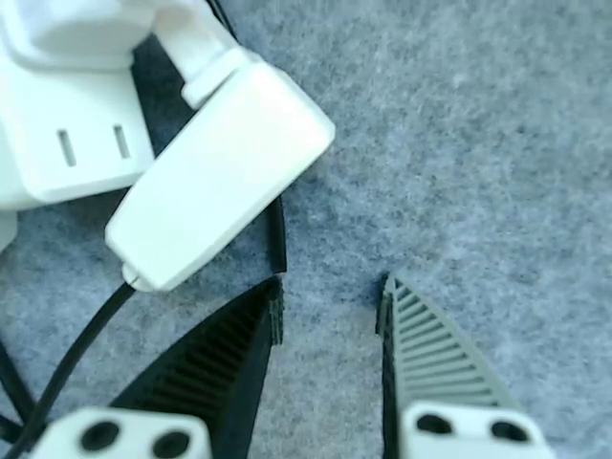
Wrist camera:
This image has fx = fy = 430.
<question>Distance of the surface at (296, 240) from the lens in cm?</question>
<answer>11.3 centimeters</answer>
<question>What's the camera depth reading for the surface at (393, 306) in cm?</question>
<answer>10.4 centimeters</answer>
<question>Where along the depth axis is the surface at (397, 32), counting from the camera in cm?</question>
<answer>9.7 centimeters</answer>
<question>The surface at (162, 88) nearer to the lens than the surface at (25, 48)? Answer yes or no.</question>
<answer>No</answer>
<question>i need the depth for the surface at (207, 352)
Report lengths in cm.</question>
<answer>9.6 centimeters</answer>
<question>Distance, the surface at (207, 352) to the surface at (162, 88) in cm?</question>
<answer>6.2 centimeters</answer>
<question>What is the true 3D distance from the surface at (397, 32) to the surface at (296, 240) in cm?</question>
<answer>5.5 centimeters</answer>
